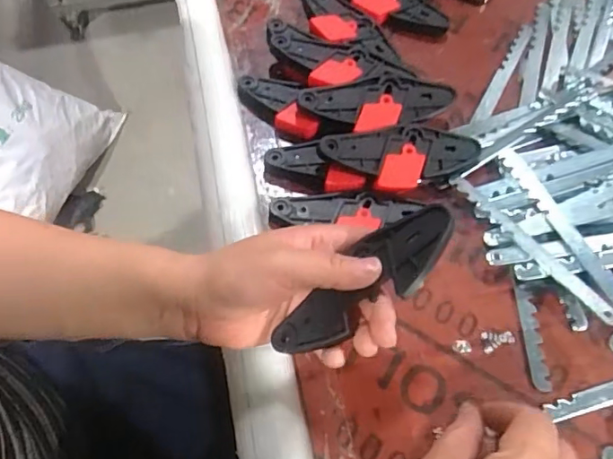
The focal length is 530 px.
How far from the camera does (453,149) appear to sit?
0.414 metres

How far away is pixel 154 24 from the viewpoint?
56.00 inches

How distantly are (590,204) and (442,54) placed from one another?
18.7 centimetres

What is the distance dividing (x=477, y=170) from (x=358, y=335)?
0.192 meters

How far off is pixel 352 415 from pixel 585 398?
0.508ft

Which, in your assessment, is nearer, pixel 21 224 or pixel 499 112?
pixel 21 224

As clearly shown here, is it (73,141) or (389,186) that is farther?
(73,141)

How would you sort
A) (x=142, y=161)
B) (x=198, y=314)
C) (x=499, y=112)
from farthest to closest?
(x=142, y=161)
(x=499, y=112)
(x=198, y=314)

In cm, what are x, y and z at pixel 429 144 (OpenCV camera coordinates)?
(9.4, -6.5, 40.9)

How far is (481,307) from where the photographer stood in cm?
38.2

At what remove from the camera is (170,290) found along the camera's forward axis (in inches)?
11.78

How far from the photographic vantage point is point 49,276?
0.309 meters

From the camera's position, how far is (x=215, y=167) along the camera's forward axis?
0.411m

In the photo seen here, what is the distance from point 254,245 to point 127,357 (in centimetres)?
25.0

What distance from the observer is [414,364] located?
0.360 m

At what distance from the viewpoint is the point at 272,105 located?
437mm

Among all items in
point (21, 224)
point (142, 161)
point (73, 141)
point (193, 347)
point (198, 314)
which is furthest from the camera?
point (142, 161)

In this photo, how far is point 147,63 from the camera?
141.2 centimetres

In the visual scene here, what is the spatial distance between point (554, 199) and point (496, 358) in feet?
0.431

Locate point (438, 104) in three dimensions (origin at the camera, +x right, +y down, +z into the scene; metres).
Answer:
(0.105, -0.100, 0.426)

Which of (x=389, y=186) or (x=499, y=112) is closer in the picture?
(x=389, y=186)

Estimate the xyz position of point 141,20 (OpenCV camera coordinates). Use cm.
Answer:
(-45.2, -57.3, 141.8)

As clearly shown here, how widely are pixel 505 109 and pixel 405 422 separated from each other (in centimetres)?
27.4
